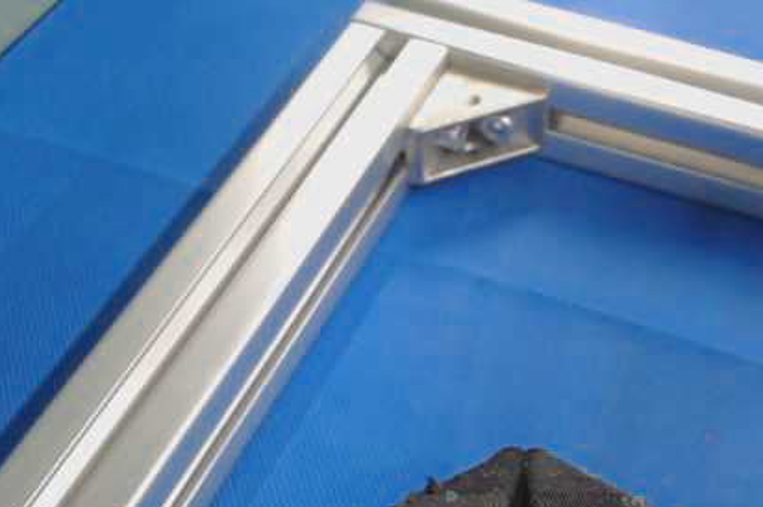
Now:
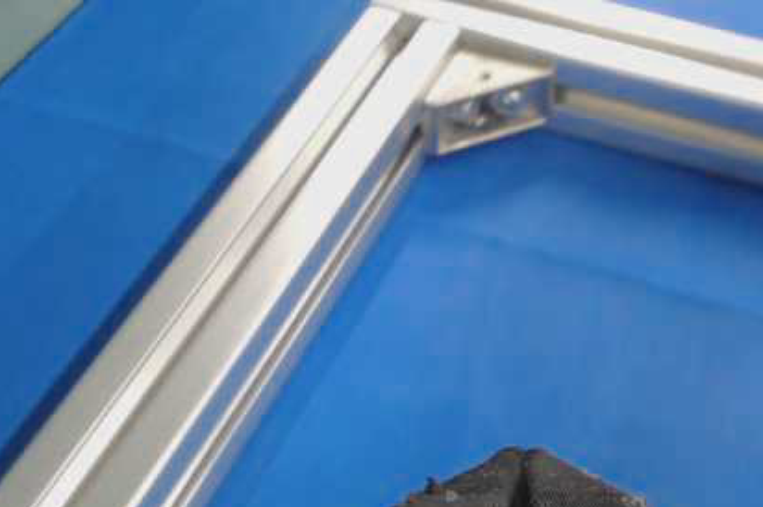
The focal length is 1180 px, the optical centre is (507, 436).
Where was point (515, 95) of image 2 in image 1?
[507, 120]
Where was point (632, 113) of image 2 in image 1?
[629, 141]
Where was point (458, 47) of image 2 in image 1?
[445, 68]
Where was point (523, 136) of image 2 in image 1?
[514, 163]
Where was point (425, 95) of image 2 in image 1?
[409, 119]
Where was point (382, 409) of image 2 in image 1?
[358, 453]
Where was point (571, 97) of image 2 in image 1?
[566, 122]
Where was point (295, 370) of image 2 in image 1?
[268, 409]
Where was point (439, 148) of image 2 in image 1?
[424, 177]
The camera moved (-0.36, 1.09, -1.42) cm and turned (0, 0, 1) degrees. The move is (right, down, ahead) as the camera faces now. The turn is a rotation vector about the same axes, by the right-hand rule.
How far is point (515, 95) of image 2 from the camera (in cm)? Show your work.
In image 1: (507, 120)
Lens distortion: small
With the camera's turn undone = (507, 120) rotated by (0, 0, -1) degrees = (501, 120)
Parallax in y = 120 - 95 = 25 px
Pixels from centre = 120 - 436 = -316 px
Depth = (focal length * move down - pixels from centre * move ahead) / parallax = (1180 * 1.09 - (-316) * (-1.42)) / 25 = (1286.2 - 448.72) / 25 = 837.48 / 25 = 33.5 cm
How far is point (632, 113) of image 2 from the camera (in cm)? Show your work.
In image 1: (629, 141)
Lens distortion: small
With the camera's turn undone = (629, 141) rotated by (0, 0, -1) degrees = (624, 139)
Parallax in y = 139 - 113 = 26 px
Pixels from centre = 139 - 436 = -297 px
Depth = (focal length * move down - pixels from centre * move ahead) / parallax = (1180 * 1.09 - (-297) * (-1.42)) / 26 = (1286.2 - 421.74) / 26 = 864.46 / 26 = 33.2 cm
